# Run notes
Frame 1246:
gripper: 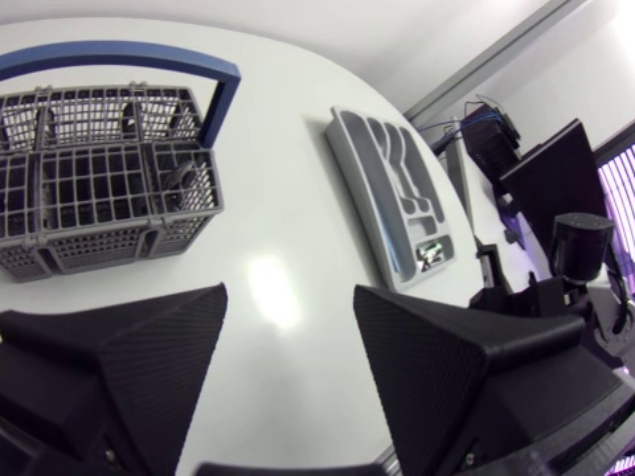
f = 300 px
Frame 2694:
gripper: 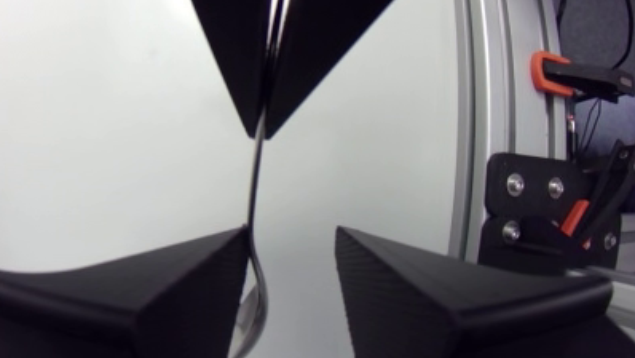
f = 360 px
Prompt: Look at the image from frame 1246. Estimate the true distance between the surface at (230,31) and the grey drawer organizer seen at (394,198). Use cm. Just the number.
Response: 51.6

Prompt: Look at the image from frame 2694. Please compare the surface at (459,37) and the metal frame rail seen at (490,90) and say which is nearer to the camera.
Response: metal frame rail seen at (490,90)

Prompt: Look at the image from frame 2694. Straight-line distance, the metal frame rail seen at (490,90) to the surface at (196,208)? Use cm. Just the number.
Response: 20.7

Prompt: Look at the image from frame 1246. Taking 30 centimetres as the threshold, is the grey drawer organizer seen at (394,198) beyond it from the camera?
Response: yes

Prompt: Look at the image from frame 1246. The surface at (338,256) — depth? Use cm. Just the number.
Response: 47.0

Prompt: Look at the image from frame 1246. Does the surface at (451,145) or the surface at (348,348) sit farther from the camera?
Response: surface at (451,145)

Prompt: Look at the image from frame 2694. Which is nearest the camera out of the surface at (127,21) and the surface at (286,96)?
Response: surface at (286,96)

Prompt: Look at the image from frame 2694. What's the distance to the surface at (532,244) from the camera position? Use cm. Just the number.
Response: 19.1

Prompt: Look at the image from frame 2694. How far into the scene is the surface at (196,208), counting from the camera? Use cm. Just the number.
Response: 22.3

